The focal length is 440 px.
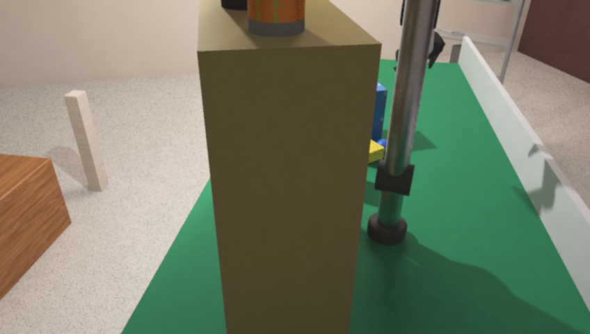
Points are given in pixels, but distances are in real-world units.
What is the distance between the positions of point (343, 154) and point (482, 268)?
0.55 meters

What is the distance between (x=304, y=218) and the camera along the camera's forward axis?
0.56m

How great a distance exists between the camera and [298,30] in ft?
1.59

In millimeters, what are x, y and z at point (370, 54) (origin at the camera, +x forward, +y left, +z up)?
(461, -79, 117)

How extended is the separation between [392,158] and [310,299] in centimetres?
35.0

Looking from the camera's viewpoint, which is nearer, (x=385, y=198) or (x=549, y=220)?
(x=385, y=198)

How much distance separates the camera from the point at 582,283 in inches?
33.24

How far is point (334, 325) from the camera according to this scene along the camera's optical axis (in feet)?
2.23

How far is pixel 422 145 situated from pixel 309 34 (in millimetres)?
947

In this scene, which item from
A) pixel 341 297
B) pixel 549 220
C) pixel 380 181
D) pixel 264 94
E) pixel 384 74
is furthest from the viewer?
pixel 384 74

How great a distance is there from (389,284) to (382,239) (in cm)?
11.3

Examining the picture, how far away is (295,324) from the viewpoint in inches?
26.13

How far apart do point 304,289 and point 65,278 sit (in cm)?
162.1

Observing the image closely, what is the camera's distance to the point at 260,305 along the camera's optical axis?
629mm

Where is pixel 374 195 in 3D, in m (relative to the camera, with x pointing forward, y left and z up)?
(1.122, -0.203, -0.072)

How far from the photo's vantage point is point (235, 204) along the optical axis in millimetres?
530

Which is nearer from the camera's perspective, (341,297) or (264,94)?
(264,94)

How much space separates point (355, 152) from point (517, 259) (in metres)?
0.61

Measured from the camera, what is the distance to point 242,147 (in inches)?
19.33

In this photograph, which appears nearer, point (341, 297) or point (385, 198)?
point (341, 297)

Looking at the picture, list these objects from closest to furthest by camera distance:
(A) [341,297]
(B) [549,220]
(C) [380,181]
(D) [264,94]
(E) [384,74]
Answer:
(D) [264,94] → (A) [341,297] → (C) [380,181] → (B) [549,220] → (E) [384,74]

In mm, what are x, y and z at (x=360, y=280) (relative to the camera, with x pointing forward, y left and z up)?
(873, -129, -224)

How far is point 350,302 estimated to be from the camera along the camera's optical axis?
66.0cm
